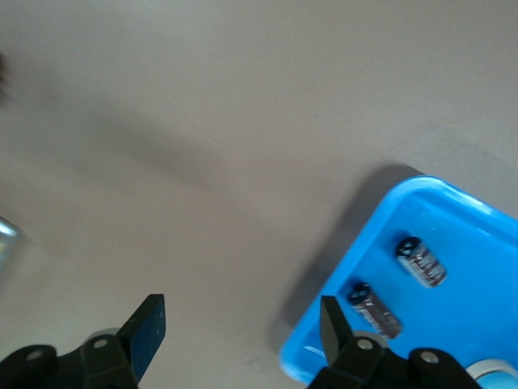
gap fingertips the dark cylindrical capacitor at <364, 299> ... 19.9 cm.
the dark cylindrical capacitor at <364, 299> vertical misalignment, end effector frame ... Down 5.5 cm.
